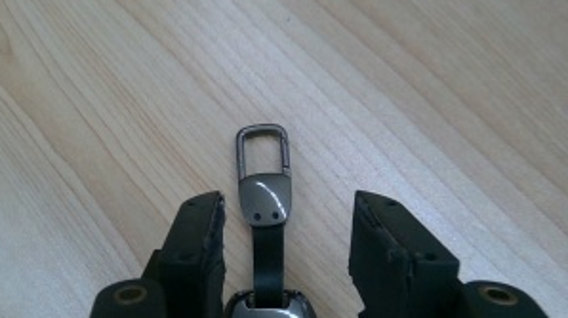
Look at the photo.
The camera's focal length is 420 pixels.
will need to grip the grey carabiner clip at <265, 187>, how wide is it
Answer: roughly 0.8 inches
